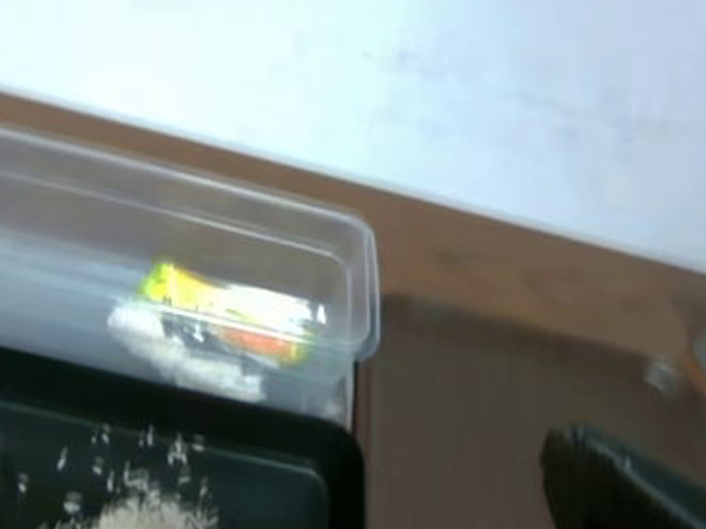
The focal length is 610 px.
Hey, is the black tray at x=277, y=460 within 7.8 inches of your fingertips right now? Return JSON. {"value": false}
